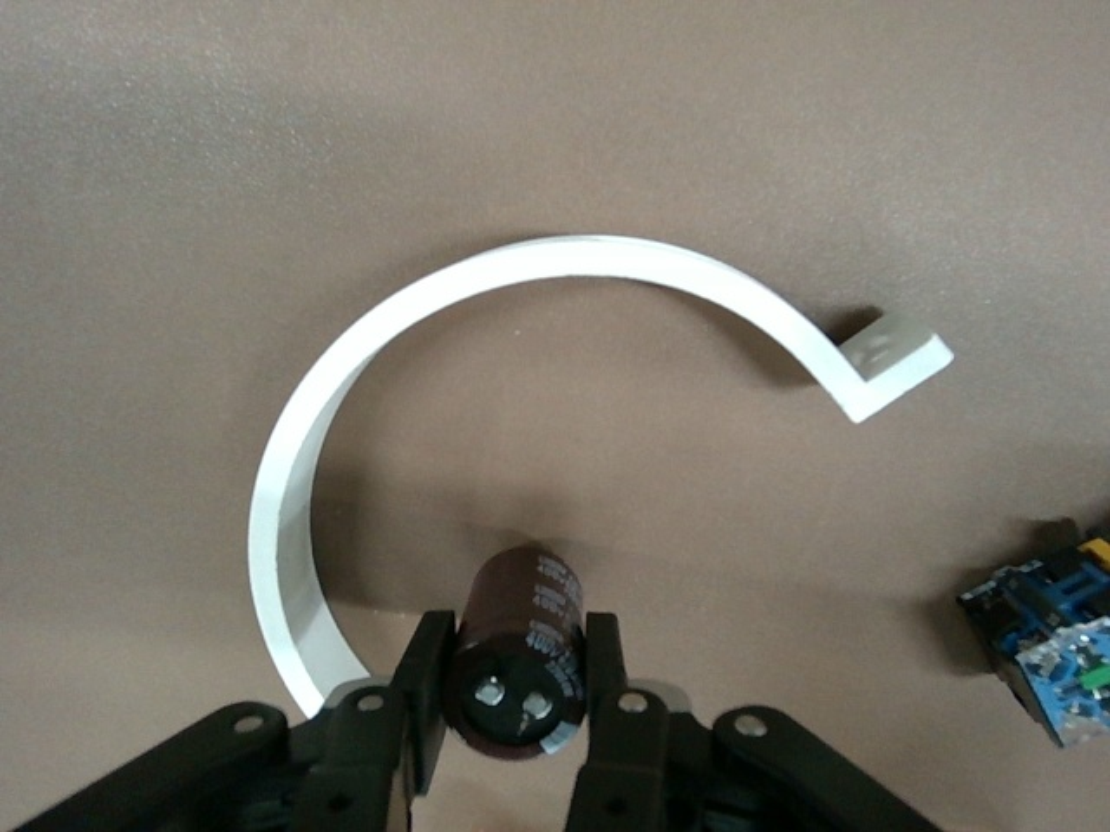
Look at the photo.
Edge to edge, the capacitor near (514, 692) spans 27mm.
